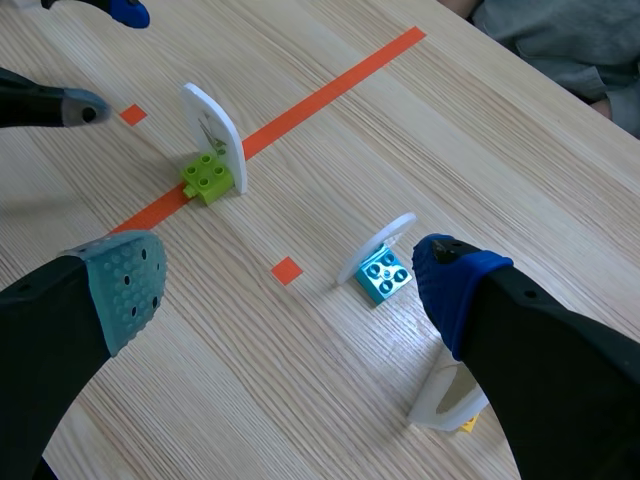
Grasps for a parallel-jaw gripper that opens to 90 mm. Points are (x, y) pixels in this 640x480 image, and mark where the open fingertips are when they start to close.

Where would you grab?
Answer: [[187, 142], [237, 112]]

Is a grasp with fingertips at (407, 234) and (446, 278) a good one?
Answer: No

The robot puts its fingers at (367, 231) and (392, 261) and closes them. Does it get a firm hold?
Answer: Yes

